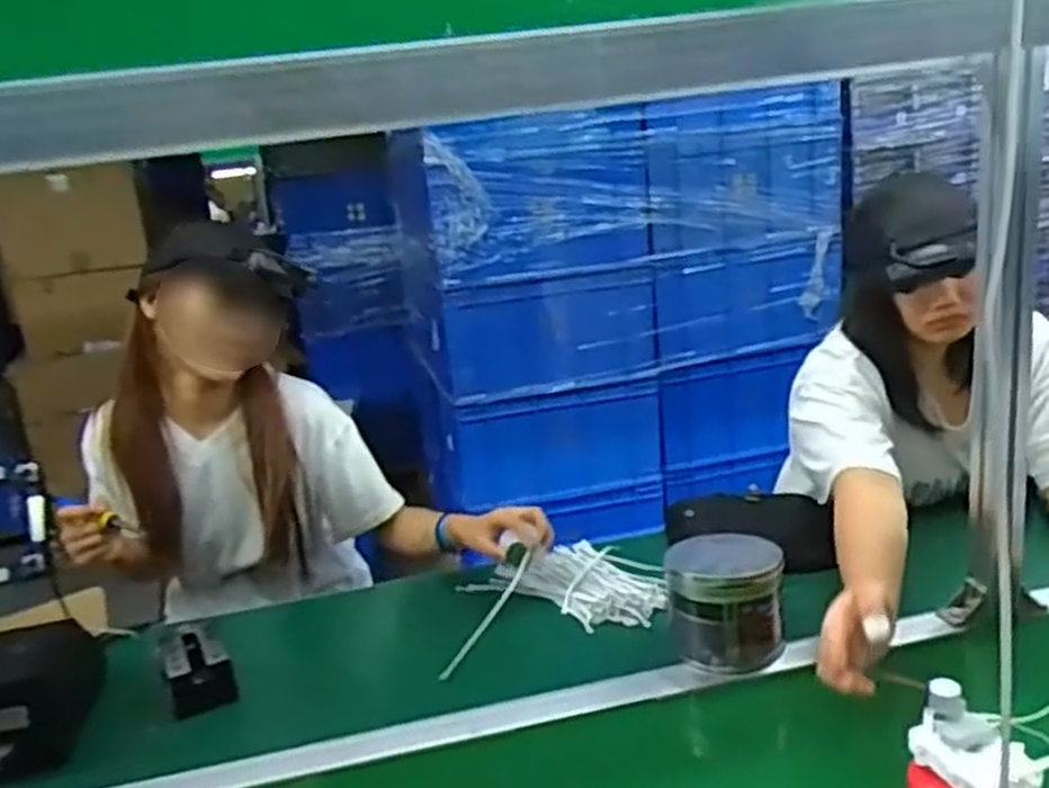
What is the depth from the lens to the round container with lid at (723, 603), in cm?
102.3
